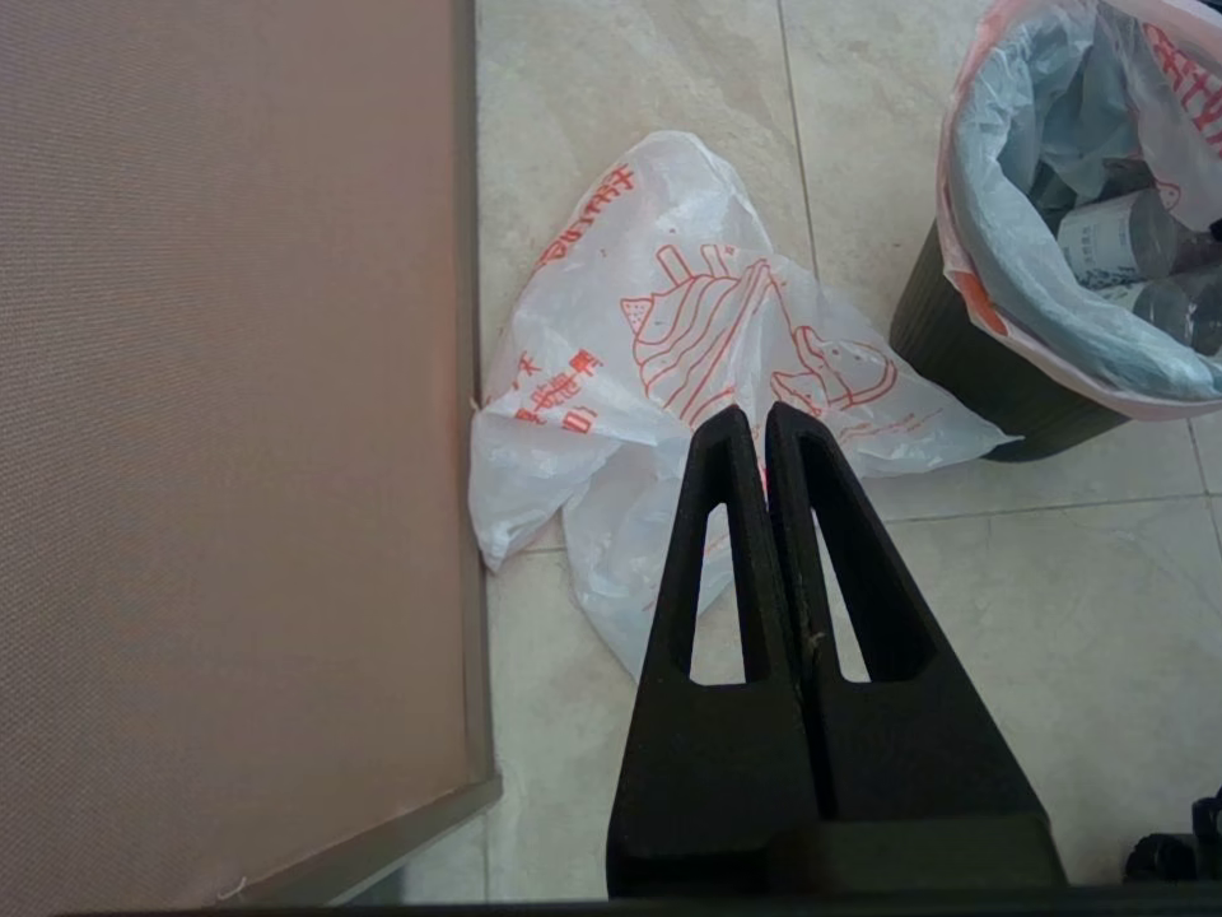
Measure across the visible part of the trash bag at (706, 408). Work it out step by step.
Real size ≈ 28.0 cm
Opposite edges: (567, 553), (822, 289)
Size in the image = sqrt((822 - 567)^2 + (553 - 289)^2) = 367 px
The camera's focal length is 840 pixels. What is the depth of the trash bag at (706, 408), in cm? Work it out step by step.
Distance = focal length * real size / size in the image = 840 * 28.0 / 367 = 64.1 cm
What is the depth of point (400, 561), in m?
0.50
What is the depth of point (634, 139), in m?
0.81
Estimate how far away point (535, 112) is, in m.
0.81
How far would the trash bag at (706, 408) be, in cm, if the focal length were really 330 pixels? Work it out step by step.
Distance = focal length * real size / size in the image = 330 * 28.0 / 367 = 25.2 cm
